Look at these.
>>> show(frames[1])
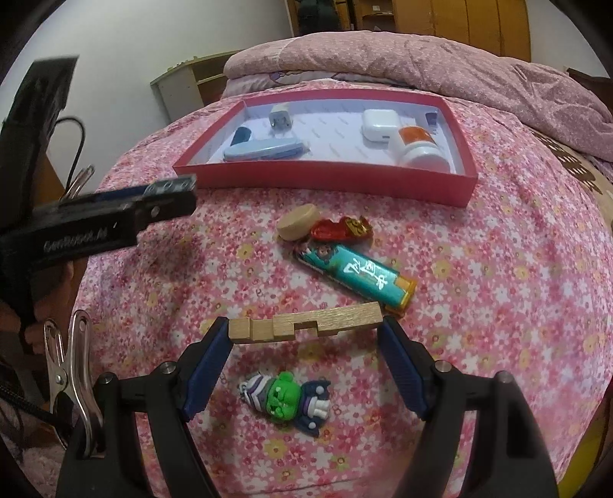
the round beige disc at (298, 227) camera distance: 148 mm
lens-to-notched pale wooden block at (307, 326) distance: 112 mm
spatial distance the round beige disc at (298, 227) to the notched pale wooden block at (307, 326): 64 mm
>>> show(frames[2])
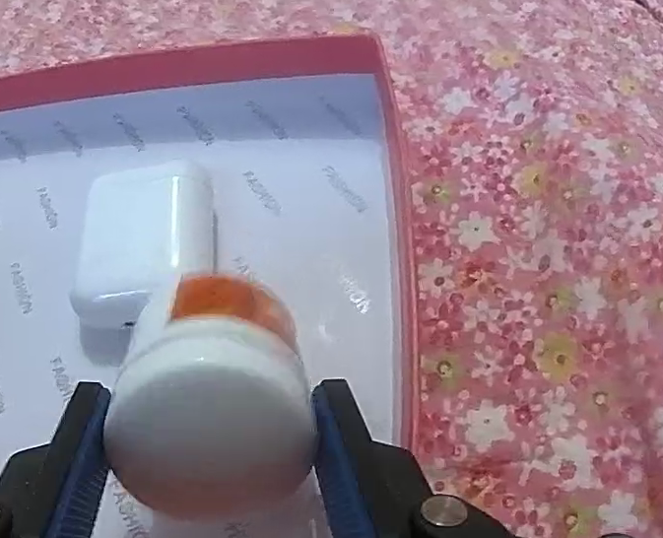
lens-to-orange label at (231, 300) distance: 121 mm
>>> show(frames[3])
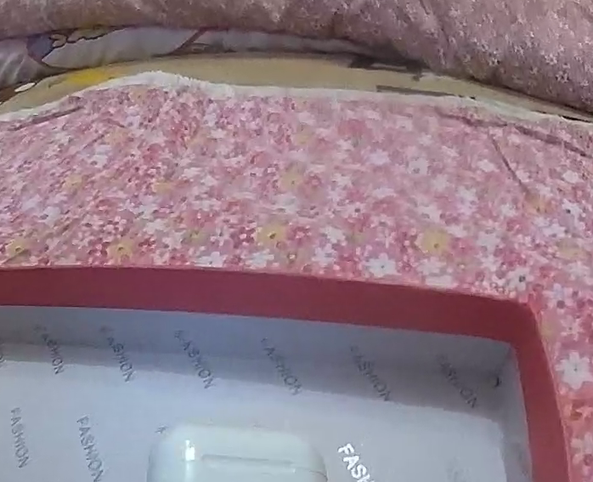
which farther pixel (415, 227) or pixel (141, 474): Pixel (415, 227)
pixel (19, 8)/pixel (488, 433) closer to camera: Pixel (488, 433)
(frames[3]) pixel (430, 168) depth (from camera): 294 mm
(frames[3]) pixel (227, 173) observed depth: 286 mm
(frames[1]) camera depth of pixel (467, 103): 345 mm
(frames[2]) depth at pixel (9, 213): 203 mm
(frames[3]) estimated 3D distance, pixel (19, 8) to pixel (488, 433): 724 mm
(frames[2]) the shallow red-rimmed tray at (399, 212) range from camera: 166 mm
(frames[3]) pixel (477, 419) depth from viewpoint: 137 mm
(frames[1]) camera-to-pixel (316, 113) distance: 269 mm
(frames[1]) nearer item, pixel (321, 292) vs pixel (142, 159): Pixel (321, 292)
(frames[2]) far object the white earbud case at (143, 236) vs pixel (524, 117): Pixel (524, 117)
